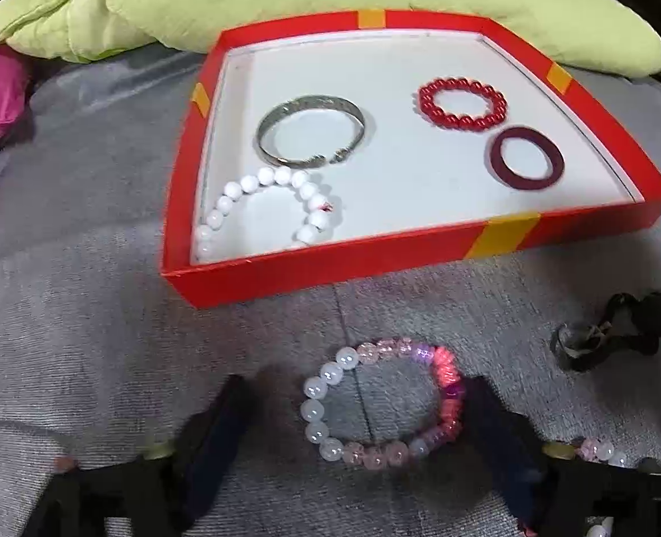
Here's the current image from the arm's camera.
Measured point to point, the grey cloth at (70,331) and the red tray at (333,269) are 13 centimeters apart.
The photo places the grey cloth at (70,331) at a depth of 14 centimeters.
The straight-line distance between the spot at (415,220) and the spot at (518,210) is 5 centimeters.
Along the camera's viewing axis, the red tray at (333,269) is 13 centimeters out.
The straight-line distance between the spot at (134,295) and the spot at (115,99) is 28 centimeters.
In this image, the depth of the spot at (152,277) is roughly 15 centimeters.
